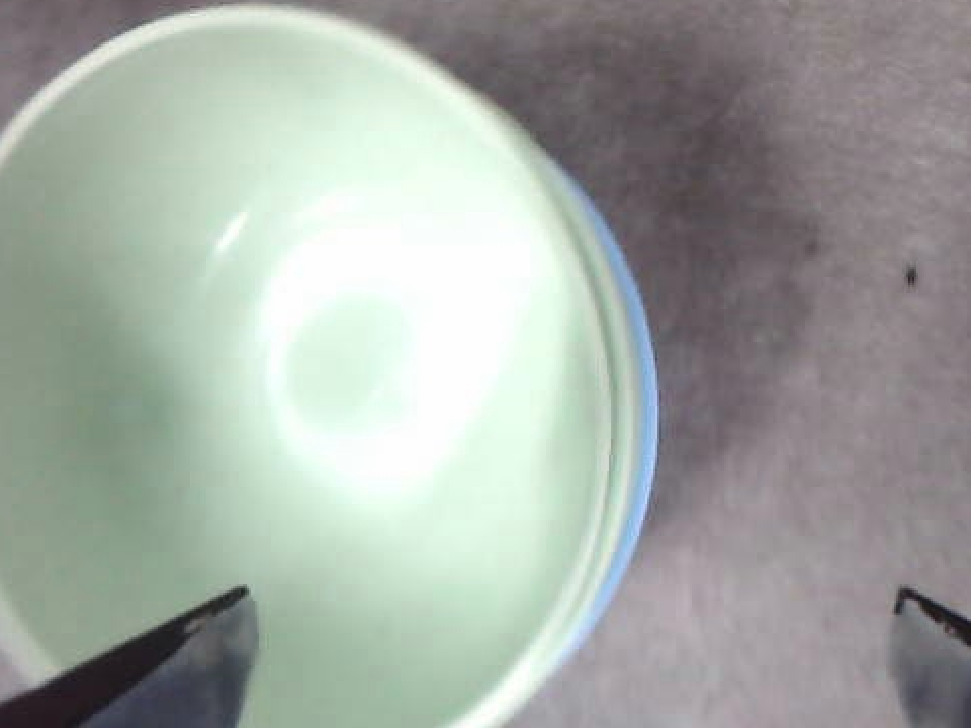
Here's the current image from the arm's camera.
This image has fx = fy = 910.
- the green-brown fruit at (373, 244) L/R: no green-brown fruit in this image
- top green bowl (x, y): (282, 379)
